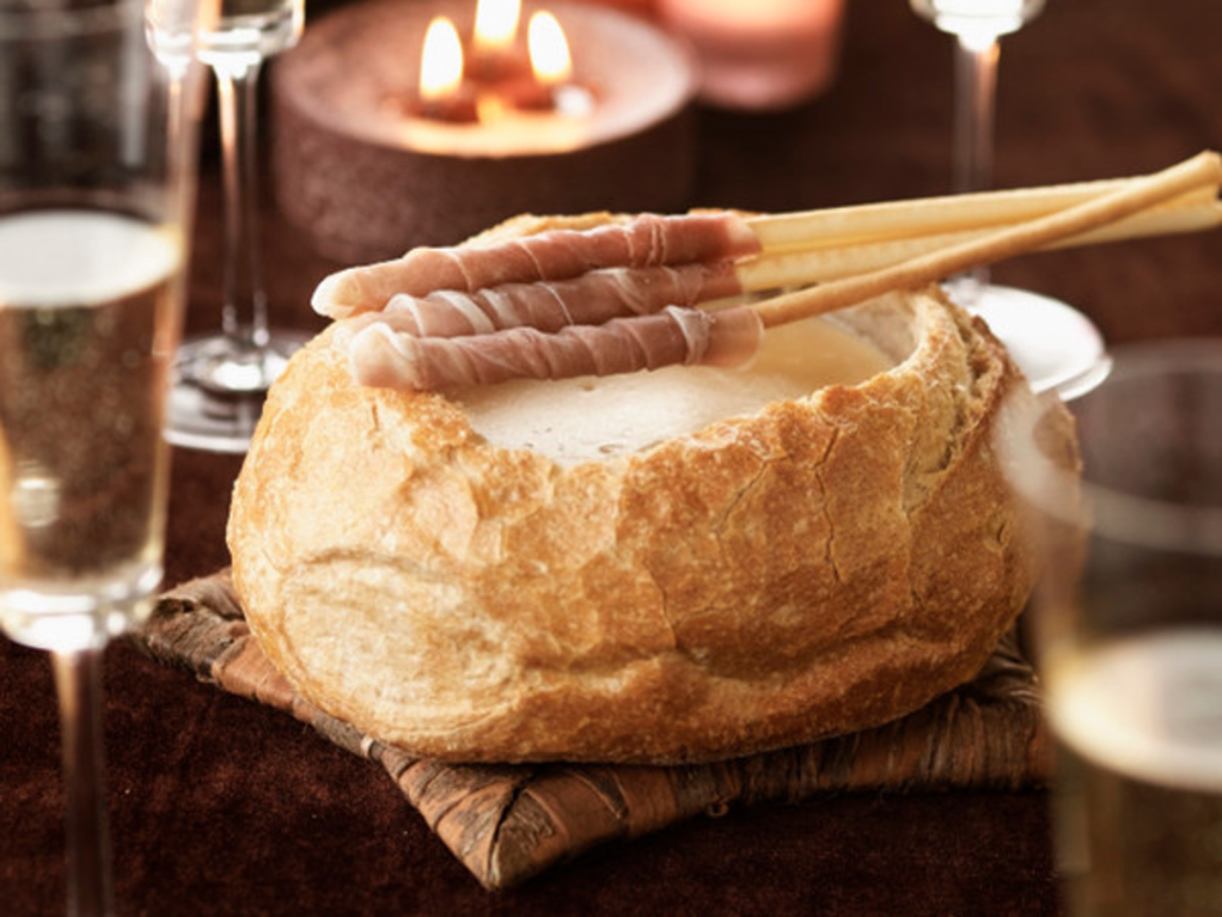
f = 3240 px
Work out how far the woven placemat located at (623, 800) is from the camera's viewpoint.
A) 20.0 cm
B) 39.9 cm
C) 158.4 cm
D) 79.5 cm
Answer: D
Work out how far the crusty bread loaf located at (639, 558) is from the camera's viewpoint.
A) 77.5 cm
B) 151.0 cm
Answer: A
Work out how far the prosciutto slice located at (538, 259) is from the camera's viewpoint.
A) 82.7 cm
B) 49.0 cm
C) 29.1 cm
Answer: A
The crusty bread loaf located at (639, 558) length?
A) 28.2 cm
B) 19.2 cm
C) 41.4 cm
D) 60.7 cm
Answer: B
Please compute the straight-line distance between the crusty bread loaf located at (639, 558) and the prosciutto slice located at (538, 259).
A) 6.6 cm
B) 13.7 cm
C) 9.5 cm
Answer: C
